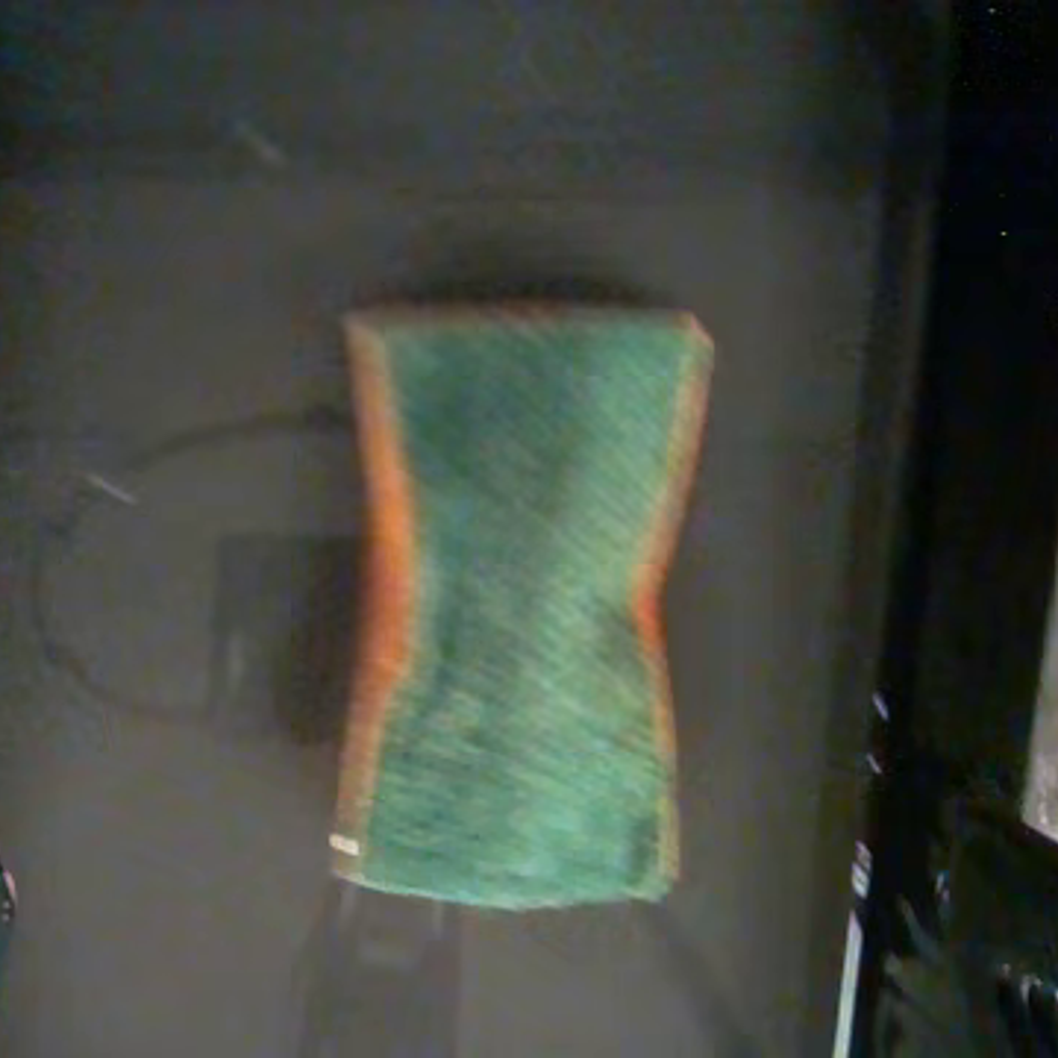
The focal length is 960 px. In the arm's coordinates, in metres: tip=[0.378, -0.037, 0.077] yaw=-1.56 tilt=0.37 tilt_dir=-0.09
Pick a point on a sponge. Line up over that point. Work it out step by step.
Sponge: pixel (515, 636)
Going straight down, the gripper lands at: (463, 711)
Gap right in the picture: about 0.008 m
Gap up in the picture: about 0.012 m
Picture right, in the arm's axes = (cos(yaw), sin(yaw)) = (cos(-1.56), sin(-1.56)) = (0.011, -1.000)
Picture up, in the arm's axes = (-sin(yaw), cos(yaw)) = (1.000, 0.011)
Move = gap right * picture right + gap up * picture up = 0.008 * (0.011, -1.000) + 0.012 * (1.000, 0.011) = (0.012, -0.008) m
Target = tip + move = (0.378, -0.037) + (0.012, -0.008) = (0.390, -0.045) m
Length of the move = sqrt(0.012^2 + (-0.008)^2) = 0.014 m
Already lined up (within 0.02 m)? 0.014 < 0.02, so yes
